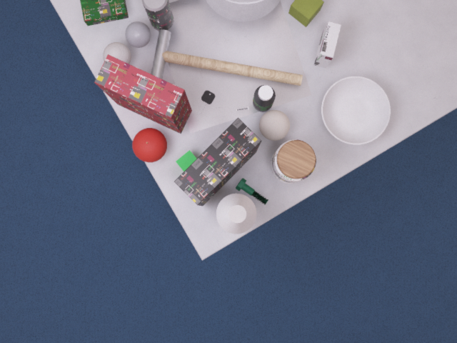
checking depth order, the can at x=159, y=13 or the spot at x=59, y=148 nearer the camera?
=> the can at x=159, y=13
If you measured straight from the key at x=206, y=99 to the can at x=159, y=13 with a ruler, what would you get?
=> 0.7 feet
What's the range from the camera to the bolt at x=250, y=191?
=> 3.9 feet
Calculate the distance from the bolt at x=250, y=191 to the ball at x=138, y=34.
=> 1.4 feet
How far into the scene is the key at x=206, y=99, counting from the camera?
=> 4.1 feet
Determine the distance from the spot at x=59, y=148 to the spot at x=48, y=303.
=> 1.8 feet
